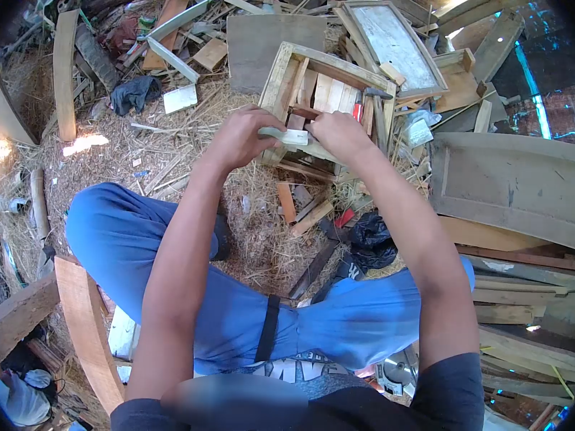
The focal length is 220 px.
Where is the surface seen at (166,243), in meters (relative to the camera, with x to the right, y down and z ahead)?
(-0.161, 0.037, 0.263)

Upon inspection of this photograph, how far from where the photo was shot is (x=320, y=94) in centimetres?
43.8

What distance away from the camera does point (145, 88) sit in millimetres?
556

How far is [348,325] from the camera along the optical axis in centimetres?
37.6

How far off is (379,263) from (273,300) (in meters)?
0.384

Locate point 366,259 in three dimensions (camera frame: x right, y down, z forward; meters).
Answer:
(0.257, 0.143, 0.681)

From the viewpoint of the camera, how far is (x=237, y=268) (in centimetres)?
68.2

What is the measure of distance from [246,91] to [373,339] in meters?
0.769

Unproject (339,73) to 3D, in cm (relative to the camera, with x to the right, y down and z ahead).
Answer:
(11.7, -32.0, 41.3)

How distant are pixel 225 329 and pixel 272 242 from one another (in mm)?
371

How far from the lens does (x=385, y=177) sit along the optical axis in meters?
0.298

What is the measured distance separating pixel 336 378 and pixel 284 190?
52.0cm

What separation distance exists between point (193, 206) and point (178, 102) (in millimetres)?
564

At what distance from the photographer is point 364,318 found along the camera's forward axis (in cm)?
37.8

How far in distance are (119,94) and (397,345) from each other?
41.91 inches

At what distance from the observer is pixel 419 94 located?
0.470 m

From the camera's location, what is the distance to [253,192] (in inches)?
26.16

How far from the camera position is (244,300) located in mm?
386
